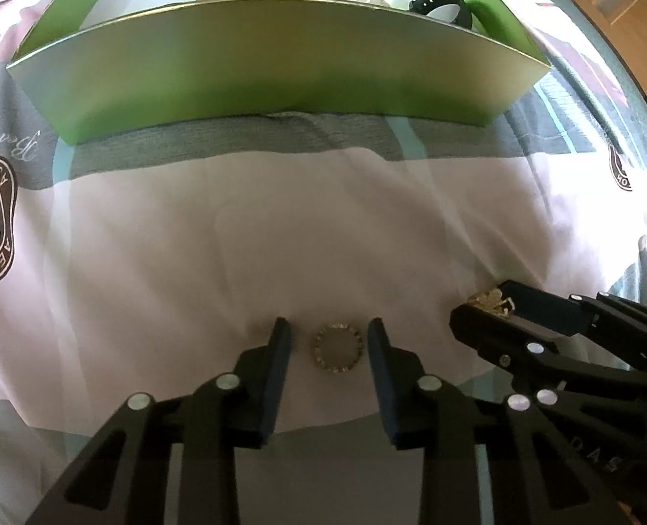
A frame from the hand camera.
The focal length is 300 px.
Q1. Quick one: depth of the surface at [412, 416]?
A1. 70 mm

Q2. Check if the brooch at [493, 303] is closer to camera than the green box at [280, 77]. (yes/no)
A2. No

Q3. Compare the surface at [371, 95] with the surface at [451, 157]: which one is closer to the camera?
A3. The surface at [371, 95]

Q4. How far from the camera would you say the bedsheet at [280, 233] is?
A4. 132 mm

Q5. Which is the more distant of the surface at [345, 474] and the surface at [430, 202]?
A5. The surface at [430, 202]

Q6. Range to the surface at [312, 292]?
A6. 130 mm

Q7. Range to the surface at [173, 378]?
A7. 110 mm

